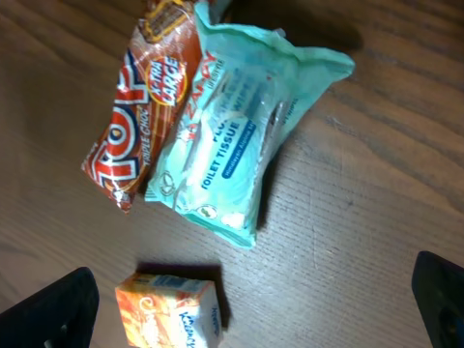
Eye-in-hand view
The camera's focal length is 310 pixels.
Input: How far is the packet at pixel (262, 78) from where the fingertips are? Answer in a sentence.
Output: It's 0.089 metres.
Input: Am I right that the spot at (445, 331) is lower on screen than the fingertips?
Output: Yes.
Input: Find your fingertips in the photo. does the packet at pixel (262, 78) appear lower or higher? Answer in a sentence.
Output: The packet at pixel (262, 78) is higher in the photo.
